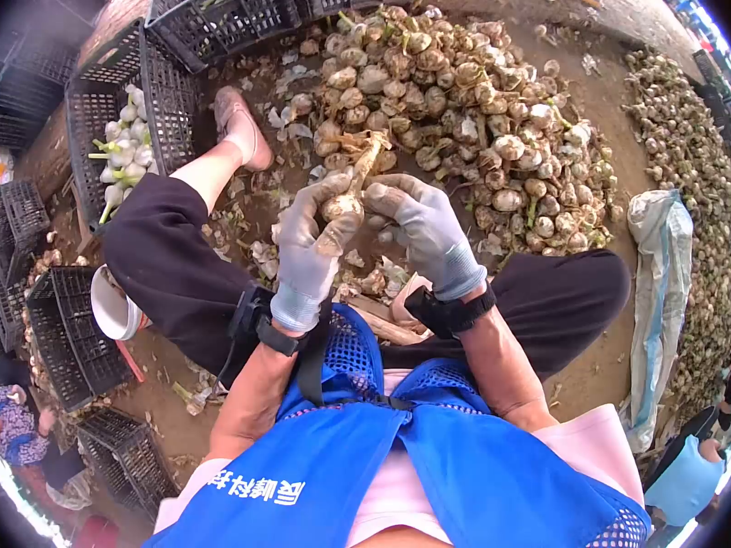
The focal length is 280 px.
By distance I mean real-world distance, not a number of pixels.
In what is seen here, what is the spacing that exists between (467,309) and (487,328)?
3.4cm

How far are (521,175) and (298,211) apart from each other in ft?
1.734

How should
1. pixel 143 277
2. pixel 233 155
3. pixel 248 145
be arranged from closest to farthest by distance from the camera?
pixel 143 277, pixel 233 155, pixel 248 145

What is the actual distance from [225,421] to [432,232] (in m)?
0.311

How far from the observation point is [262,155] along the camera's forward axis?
55.8cm

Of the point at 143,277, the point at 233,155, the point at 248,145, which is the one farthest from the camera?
the point at 248,145

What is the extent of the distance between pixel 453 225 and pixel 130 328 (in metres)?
0.728

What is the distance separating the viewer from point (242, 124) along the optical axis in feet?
1.686

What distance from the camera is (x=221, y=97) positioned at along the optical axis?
507 millimetres

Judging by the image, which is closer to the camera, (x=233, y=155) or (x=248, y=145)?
(x=233, y=155)

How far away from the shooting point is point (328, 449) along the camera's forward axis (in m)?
0.170

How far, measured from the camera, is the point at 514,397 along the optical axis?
27.5 centimetres

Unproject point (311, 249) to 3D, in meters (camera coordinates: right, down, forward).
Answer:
(-0.049, -0.022, 0.256)

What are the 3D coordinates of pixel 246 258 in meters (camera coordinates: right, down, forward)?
(-0.300, -0.039, 0.667)

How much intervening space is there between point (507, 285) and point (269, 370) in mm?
361

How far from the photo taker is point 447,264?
25.5cm

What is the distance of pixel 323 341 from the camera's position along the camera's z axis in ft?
1.012

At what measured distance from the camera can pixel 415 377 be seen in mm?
302

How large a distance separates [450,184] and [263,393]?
58.8cm

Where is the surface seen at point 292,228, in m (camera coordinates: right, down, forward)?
(-0.069, -0.043, 0.259)

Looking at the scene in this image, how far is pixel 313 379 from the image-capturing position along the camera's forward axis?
10.92 inches
